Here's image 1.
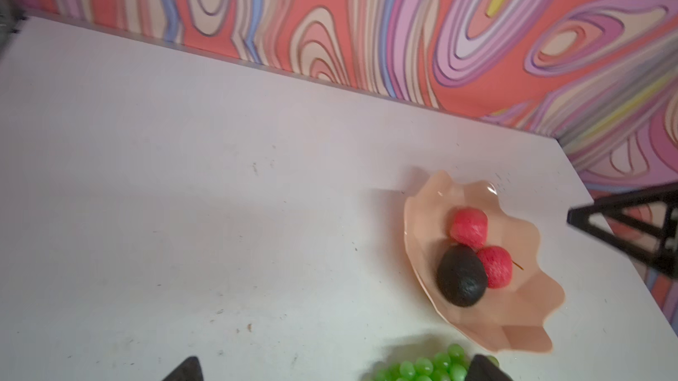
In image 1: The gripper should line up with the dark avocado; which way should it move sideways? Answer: right
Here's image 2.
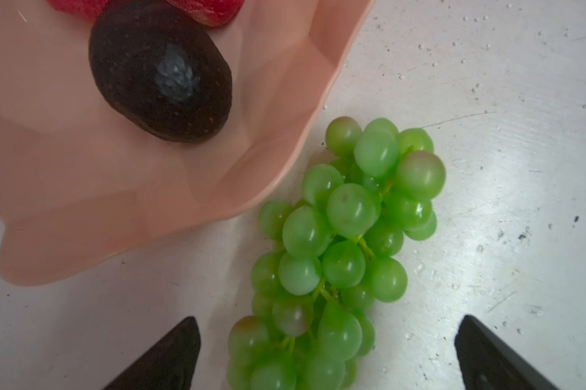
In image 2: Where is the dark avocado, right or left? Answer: left
